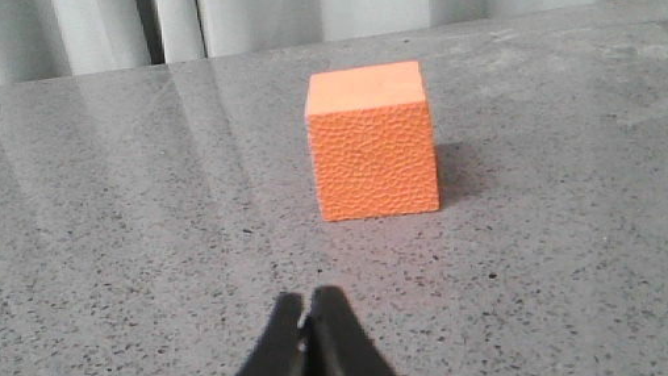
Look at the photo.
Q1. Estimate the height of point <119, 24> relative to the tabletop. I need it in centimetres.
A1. Roughly 5 centimetres.

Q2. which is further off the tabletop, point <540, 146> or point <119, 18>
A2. Point <119, 18>.

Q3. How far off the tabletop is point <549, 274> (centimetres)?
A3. Roughly 0 centimetres.

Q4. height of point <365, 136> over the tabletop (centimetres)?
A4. Roughly 5 centimetres.

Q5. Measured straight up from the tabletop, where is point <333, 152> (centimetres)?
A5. Roughly 4 centimetres.

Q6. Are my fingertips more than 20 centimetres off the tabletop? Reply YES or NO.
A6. NO.

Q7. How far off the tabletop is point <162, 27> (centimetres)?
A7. Roughly 4 centimetres.

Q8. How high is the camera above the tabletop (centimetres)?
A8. Roughly 17 centimetres.

